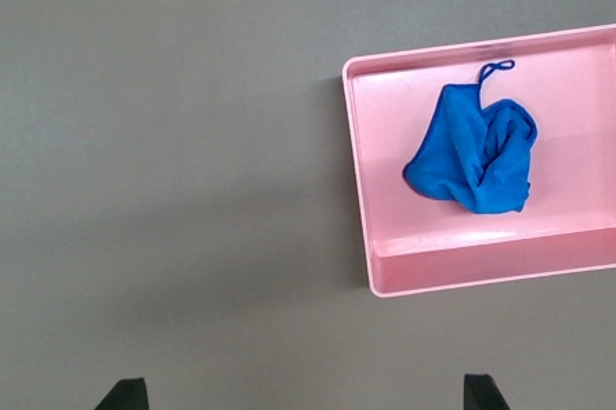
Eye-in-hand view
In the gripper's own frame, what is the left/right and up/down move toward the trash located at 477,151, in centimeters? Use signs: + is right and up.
16.0, 5.5
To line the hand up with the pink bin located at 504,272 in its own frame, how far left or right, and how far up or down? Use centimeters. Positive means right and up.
18.7, -7.2
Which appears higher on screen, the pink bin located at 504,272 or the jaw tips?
the pink bin located at 504,272
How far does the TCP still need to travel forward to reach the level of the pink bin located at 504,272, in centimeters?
39.3
